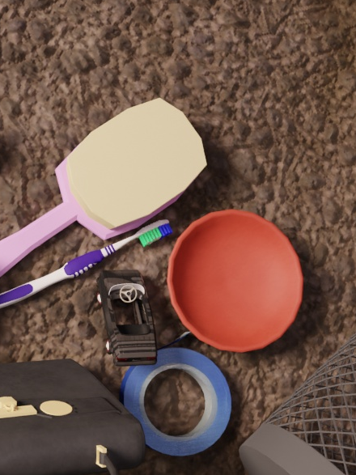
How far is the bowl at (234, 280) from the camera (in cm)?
64.6
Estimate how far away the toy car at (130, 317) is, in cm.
61.1
